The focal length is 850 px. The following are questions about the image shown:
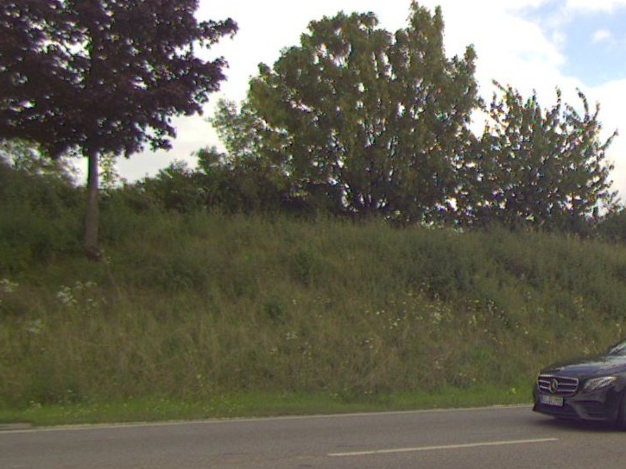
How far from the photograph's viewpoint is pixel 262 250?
21373 mm

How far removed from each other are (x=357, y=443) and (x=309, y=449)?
0.69 m

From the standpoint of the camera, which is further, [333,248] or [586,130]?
[586,130]

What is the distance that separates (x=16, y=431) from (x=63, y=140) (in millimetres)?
9363

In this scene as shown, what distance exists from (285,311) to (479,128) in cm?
1310

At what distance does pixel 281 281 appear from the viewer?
1948 cm

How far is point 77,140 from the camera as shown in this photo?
64.2 feet

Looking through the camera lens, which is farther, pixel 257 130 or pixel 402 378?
pixel 257 130

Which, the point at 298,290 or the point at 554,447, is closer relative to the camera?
the point at 554,447

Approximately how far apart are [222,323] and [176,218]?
5.19m

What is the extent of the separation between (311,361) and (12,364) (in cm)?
542

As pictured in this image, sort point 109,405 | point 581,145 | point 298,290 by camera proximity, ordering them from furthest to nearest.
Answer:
1. point 581,145
2. point 298,290
3. point 109,405

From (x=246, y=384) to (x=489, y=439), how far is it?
7513mm

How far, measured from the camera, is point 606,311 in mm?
22251

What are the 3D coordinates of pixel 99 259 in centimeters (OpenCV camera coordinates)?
(-459, 57, 1991)

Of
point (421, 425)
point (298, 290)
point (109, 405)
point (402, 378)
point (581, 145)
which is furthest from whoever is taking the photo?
point (581, 145)

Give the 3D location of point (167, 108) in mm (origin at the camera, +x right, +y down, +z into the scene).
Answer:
(-3453, -2958, 22219)

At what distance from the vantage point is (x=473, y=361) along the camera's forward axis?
18513mm

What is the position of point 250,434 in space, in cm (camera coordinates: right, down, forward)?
(-73, 234, 1043)

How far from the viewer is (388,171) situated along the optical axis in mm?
29605

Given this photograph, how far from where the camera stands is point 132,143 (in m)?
19.2

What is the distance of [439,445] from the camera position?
9361 mm

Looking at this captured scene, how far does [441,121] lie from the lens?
28.1m
